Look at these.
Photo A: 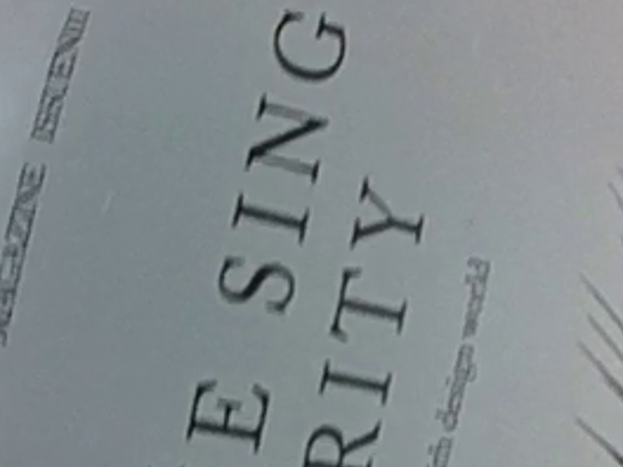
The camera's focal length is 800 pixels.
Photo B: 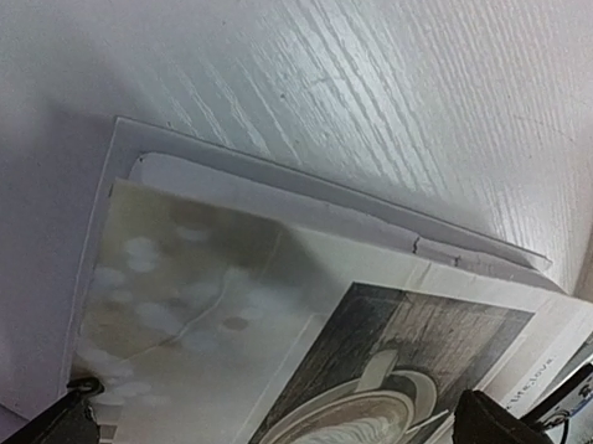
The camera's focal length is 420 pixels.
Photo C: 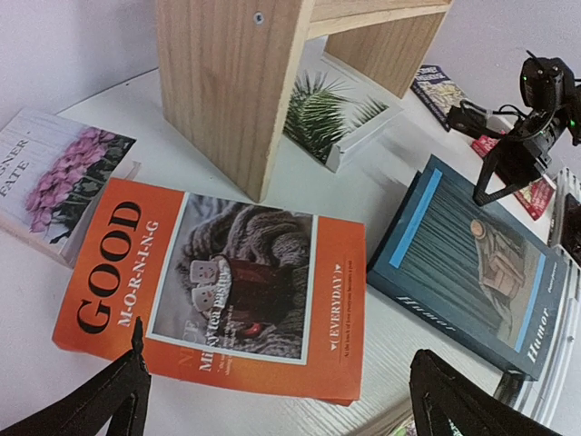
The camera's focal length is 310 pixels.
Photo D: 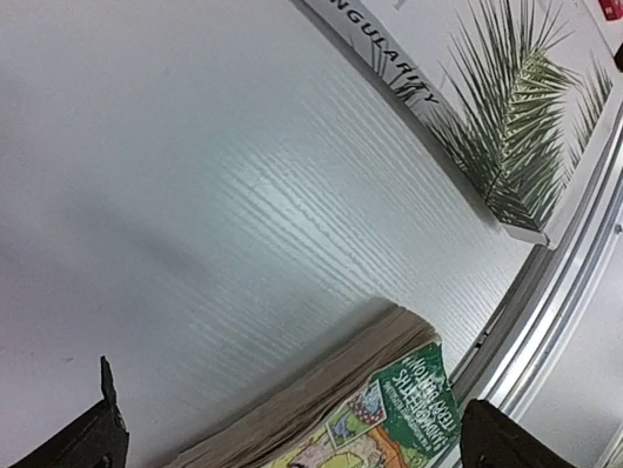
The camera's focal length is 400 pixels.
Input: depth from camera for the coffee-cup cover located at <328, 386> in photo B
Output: 12.4 centimetres
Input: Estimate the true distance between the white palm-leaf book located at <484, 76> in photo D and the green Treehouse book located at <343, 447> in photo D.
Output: 23.2 centimetres
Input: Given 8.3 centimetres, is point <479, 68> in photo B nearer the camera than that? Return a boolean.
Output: false
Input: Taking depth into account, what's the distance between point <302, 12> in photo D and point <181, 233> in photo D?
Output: 13.2 centimetres
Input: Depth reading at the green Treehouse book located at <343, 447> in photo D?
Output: 22.2 centimetres
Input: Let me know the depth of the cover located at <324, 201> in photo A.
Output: 12.5 centimetres
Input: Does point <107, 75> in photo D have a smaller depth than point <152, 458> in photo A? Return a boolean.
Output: false
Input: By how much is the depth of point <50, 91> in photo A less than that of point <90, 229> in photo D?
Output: 5.5 centimetres
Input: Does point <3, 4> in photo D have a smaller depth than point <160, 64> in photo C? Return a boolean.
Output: true
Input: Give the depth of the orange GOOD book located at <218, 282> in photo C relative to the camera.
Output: 26.0 centimetres
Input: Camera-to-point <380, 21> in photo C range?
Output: 25.7 centimetres
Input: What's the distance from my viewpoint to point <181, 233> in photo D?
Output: 19.0 centimetres
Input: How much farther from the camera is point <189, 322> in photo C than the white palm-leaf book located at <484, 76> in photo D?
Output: 4.1 centimetres
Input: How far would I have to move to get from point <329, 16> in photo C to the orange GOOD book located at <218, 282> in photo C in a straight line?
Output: 23.6 centimetres
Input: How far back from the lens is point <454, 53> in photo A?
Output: 13.5 centimetres
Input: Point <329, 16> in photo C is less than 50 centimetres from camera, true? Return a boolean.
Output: true
